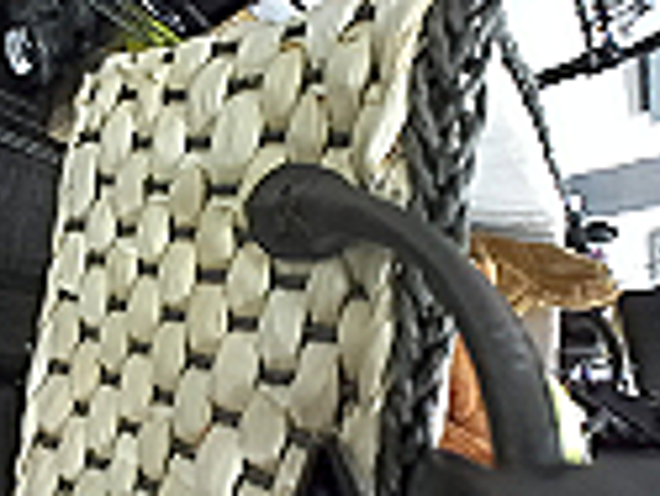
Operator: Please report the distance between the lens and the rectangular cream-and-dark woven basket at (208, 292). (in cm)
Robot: The rectangular cream-and-dark woven basket at (208, 292) sits 16.0 centimetres from the camera.
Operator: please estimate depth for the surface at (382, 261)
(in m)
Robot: From the lens, the surface at (382, 261) is about 0.128 metres away.
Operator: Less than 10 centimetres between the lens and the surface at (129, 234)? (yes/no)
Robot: no
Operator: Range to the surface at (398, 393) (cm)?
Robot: Along the camera's viewing axis, the surface at (398, 393) is 12.1 centimetres out.
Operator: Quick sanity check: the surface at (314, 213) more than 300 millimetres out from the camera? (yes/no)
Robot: no
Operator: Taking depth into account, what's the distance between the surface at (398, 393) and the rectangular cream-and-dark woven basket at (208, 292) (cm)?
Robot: The distance separating the surface at (398, 393) and the rectangular cream-and-dark woven basket at (208, 292) is roughly 7.4 centimetres.
